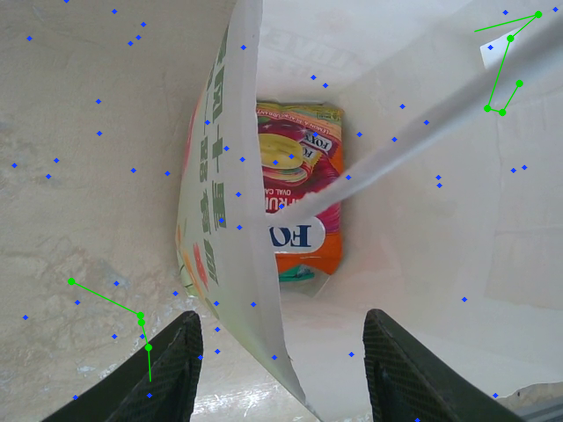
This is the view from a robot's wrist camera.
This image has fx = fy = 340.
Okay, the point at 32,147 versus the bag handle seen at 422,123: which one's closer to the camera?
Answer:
the bag handle seen at 422,123
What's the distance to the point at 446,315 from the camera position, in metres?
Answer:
approximately 0.203 m
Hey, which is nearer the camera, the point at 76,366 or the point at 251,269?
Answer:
the point at 251,269
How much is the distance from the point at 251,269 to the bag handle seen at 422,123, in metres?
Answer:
approximately 0.192 m
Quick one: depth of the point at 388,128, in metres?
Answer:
approximately 0.279 m
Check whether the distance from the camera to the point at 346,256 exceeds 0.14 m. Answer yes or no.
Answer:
yes
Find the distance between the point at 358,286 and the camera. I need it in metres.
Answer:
approximately 0.289 m
